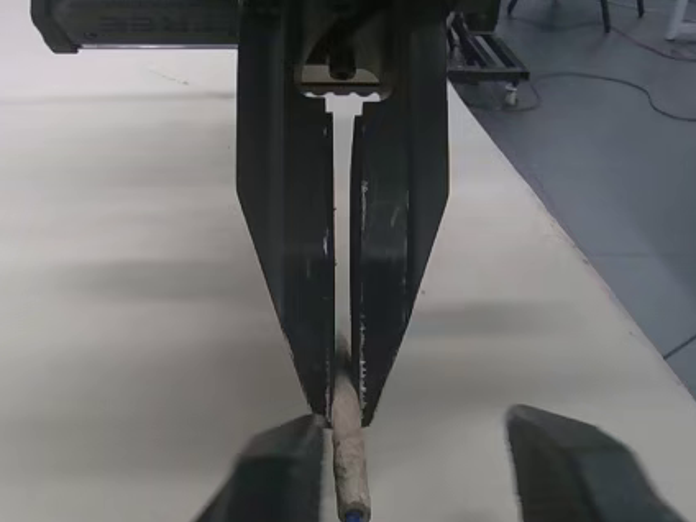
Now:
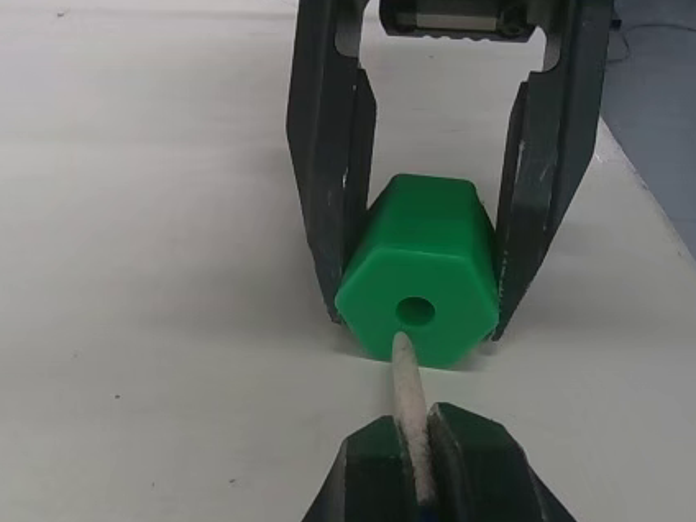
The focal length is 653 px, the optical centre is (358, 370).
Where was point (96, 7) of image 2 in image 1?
out of view
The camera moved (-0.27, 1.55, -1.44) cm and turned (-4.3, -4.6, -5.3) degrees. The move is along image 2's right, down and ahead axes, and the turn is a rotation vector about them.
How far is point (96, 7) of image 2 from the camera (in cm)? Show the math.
Same point in image 1: out of view, so can't triangulate
Depth by eye ≈ 26.6 cm
